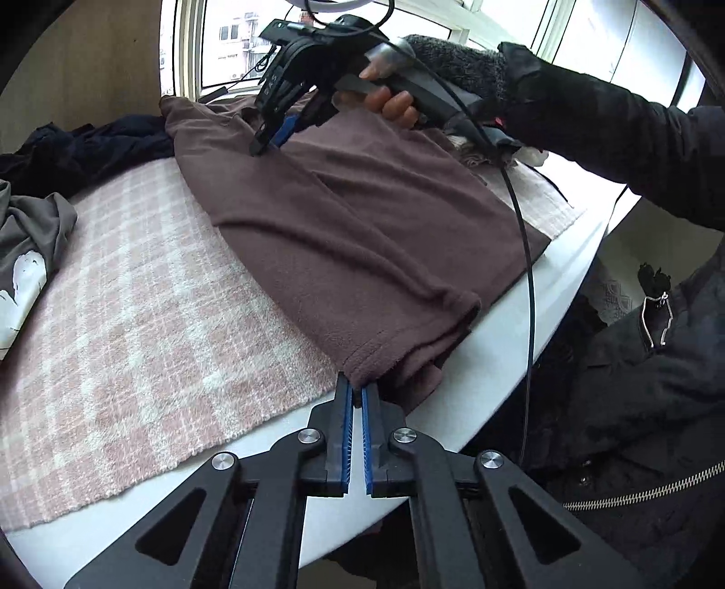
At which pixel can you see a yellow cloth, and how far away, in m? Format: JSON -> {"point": null, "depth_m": null}
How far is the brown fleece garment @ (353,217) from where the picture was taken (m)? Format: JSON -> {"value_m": 0.185}
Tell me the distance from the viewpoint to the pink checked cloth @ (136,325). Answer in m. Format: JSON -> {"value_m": 0.134}
